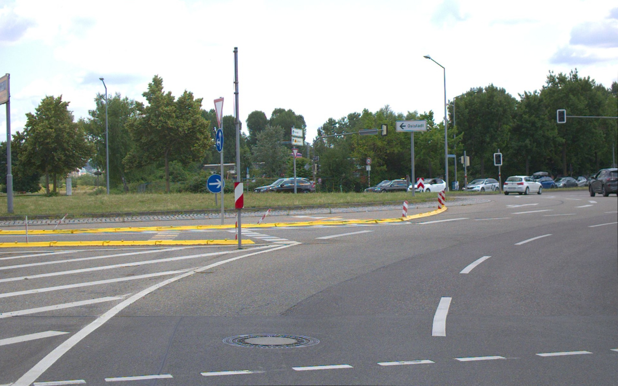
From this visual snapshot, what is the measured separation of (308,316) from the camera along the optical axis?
11.4 metres

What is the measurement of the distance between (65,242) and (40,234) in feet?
13.5

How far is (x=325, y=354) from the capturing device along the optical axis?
9017 millimetres

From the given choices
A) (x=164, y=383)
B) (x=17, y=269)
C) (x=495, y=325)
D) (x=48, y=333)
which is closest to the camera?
(x=164, y=383)

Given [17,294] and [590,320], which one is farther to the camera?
[17,294]

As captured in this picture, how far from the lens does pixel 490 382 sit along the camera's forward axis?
8.00 m

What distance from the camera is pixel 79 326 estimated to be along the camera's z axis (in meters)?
10.5

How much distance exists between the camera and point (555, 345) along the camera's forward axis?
32.0ft

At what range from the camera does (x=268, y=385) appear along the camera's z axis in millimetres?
7782

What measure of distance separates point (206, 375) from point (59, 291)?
5921 mm

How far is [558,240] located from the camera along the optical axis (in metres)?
22.9

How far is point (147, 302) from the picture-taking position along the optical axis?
41.2 feet

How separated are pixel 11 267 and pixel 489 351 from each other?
371 inches

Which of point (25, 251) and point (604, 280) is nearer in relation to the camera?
point (604, 280)

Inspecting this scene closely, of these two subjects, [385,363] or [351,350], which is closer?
[385,363]

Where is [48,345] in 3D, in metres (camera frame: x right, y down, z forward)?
(-2.22, 1.34, 9.45)

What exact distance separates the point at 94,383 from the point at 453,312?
5015mm

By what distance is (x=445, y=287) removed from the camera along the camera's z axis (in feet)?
47.1

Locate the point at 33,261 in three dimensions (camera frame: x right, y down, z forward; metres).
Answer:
(-4.38, 1.16, 17.67)

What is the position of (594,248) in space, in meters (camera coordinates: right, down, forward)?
(5.41, 1.11, 20.79)

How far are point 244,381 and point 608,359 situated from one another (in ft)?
10.3

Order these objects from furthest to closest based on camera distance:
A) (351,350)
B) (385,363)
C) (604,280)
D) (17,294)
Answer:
(604,280)
(17,294)
(351,350)
(385,363)

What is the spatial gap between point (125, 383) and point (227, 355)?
4.31 feet
